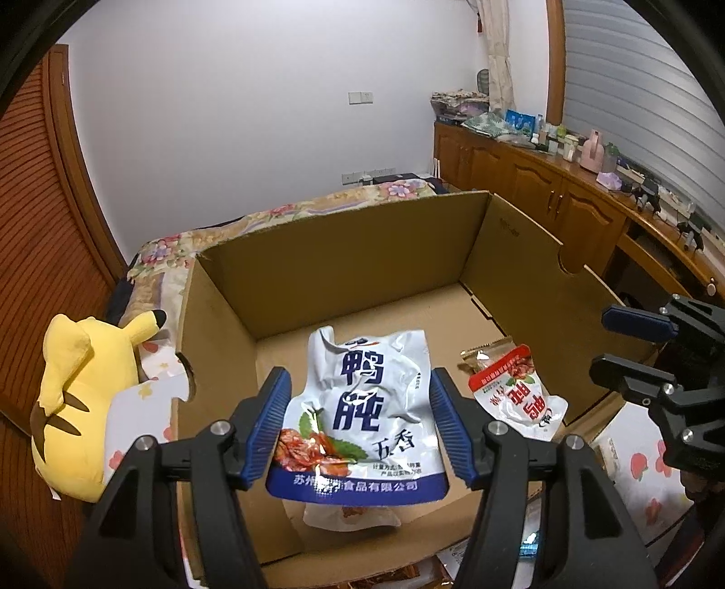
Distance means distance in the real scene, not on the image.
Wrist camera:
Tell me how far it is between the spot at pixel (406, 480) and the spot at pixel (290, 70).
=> 1.92 m.
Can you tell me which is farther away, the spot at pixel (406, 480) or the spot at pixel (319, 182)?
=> The spot at pixel (319, 182).
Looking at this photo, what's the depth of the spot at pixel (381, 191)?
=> 1.21 m.
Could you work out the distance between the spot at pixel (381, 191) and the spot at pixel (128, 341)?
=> 1.14 m.
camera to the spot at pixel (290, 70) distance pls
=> 1.23 m.
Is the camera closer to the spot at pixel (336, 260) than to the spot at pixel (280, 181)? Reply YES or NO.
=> YES.
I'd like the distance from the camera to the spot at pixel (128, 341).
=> 0.44 m.
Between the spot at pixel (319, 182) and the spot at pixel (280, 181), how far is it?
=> 0.28 m.
